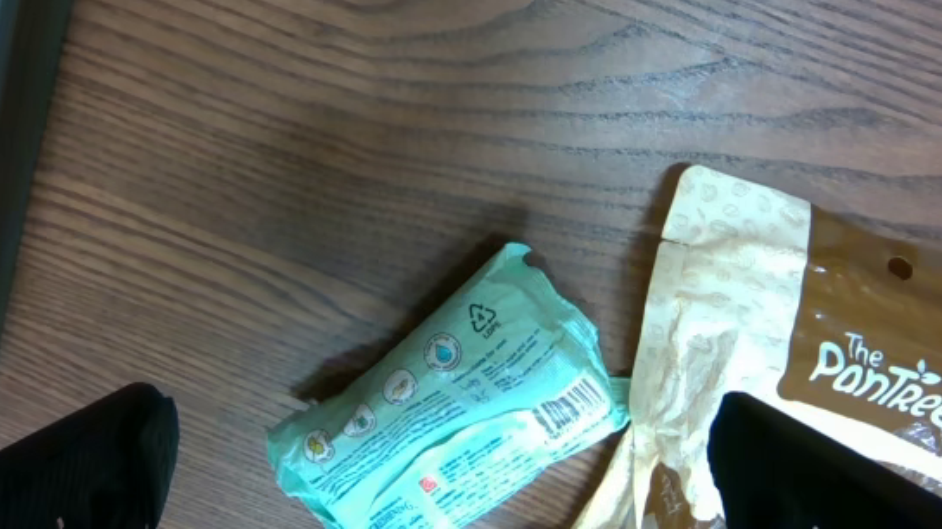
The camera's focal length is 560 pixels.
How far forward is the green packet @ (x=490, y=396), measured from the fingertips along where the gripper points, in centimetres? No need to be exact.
8 cm

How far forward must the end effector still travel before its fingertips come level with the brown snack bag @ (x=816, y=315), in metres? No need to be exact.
0.07 m

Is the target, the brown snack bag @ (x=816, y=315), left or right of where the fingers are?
Right

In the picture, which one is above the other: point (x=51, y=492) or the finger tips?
The finger tips

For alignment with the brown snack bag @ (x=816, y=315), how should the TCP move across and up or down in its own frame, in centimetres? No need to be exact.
Right by 12 cm and down by 3 cm

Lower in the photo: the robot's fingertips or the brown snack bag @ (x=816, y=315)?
The robot's fingertips

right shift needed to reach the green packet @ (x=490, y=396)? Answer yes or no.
Yes

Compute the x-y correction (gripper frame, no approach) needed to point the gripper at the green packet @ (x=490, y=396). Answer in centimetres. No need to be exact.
Right by 2 cm and down by 7 cm

